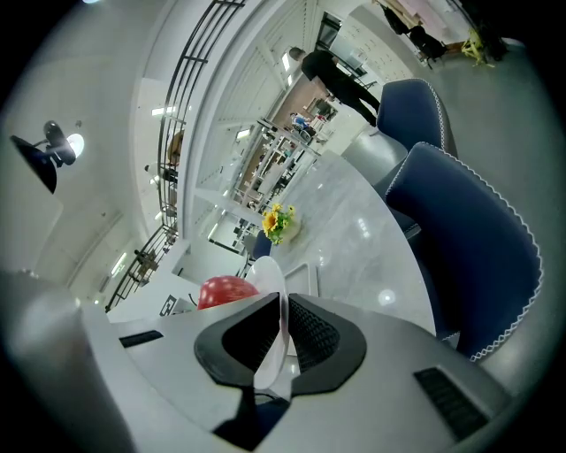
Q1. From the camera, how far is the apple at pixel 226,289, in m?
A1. 0.12

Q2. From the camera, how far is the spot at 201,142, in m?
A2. 2.07

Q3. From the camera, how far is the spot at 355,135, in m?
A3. 2.10

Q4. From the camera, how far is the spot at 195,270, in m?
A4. 4.11

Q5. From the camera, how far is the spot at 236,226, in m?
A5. 5.21

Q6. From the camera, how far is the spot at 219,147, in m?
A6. 3.06

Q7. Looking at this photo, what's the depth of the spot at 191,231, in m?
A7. 3.85

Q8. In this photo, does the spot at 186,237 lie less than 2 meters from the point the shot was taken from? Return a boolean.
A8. false

